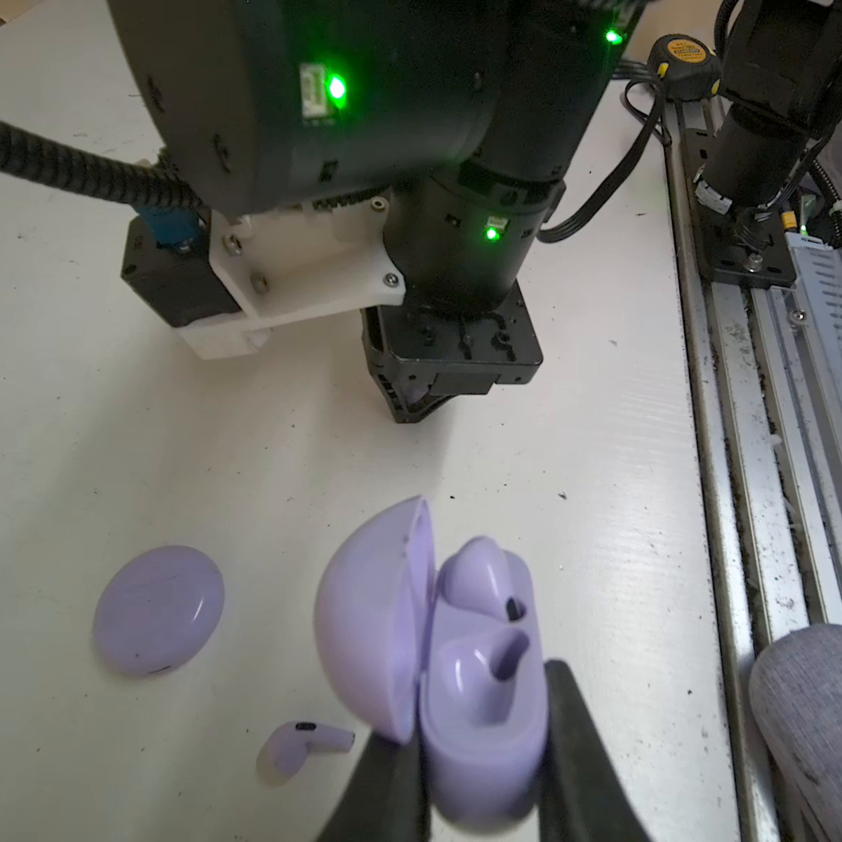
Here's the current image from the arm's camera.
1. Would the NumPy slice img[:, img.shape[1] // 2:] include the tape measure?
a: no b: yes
b
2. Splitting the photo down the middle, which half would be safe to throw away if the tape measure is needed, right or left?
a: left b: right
a
